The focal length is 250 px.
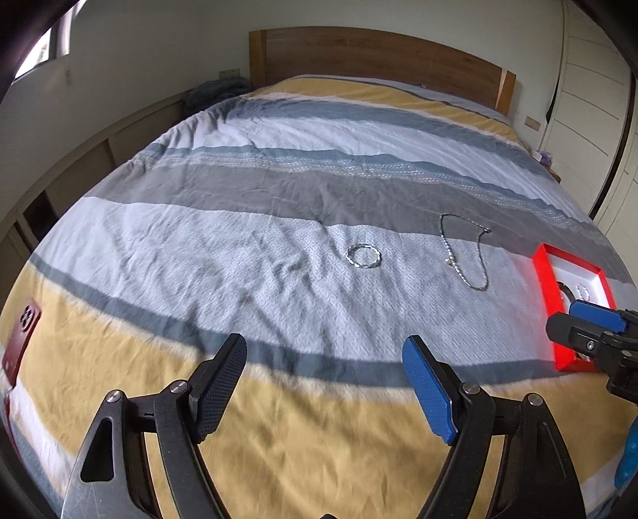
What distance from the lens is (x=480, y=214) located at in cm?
36.2

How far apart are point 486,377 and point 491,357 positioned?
0.080 feet

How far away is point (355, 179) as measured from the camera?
40.9 centimetres

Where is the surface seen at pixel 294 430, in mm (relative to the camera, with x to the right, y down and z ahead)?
(-23, 121, 160)

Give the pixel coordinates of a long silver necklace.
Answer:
[465,249]

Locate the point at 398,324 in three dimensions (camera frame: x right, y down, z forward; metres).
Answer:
(0.070, 0.050, 0.225)

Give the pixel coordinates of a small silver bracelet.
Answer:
[363,255]

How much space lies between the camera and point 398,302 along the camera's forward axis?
0.242 m

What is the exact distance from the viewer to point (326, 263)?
275 mm

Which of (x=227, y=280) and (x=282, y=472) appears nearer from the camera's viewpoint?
(x=282, y=472)

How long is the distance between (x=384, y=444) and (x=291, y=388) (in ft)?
0.292

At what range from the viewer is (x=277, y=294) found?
0.244 meters

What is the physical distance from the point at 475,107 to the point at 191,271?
1.640 meters

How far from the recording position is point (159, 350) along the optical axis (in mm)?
184

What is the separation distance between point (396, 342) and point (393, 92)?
129.8 centimetres

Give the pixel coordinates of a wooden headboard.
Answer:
(379, 51)

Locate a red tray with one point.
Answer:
(546, 279)

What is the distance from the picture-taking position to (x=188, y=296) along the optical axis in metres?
0.229

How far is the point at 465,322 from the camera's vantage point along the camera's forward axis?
225mm

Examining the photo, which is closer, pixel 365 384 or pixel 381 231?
pixel 365 384

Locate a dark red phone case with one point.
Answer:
(19,335)
